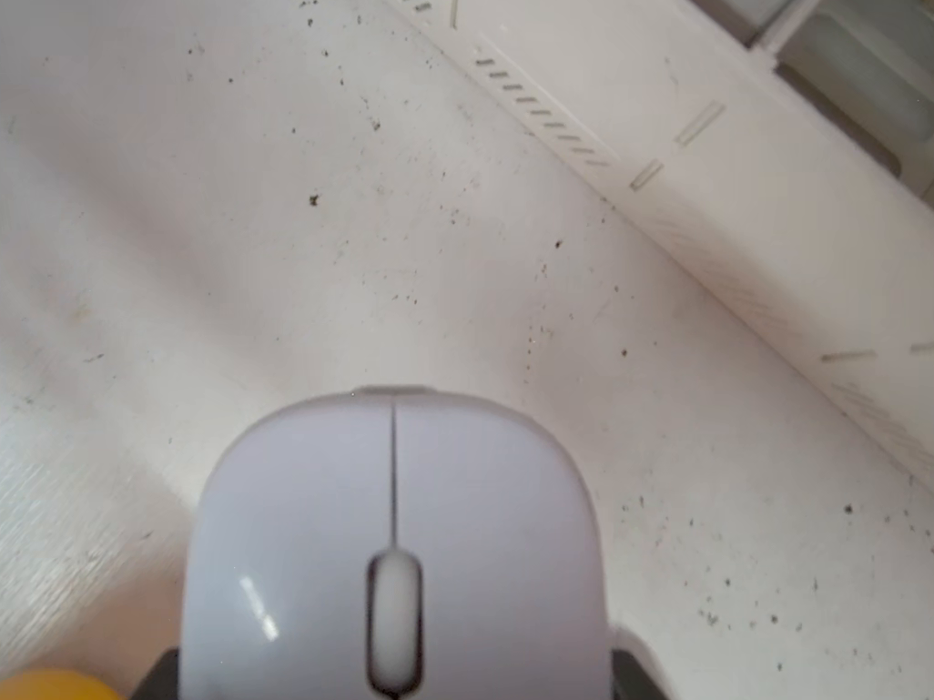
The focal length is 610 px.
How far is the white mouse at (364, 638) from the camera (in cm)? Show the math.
Real size ≈ 5.7 cm
Edge pixels: (183, 638), (608, 638)
Size in the image = 608 − 183 = 425 px
Distance from the camera = focal length × real size ÷ size in the image = 610 × 5.7 ÷ 425 = 8.2 cm
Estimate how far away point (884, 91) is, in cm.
22.2
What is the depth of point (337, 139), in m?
0.224
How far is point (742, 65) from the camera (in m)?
0.132
